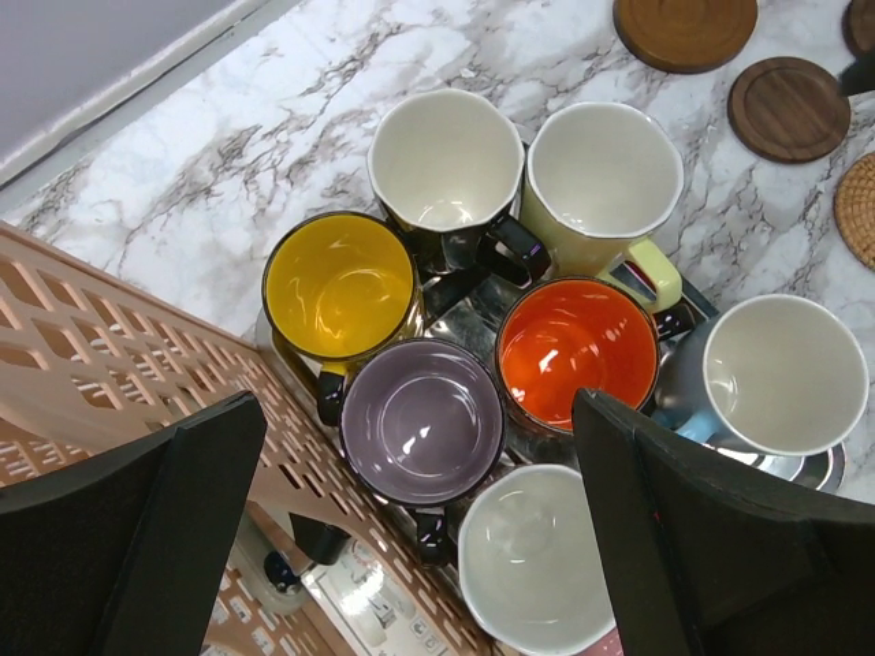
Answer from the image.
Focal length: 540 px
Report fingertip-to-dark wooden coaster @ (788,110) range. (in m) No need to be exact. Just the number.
0.42
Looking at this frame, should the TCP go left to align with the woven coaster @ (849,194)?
Nope
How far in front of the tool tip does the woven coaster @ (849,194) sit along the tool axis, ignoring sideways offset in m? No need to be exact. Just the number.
0.24
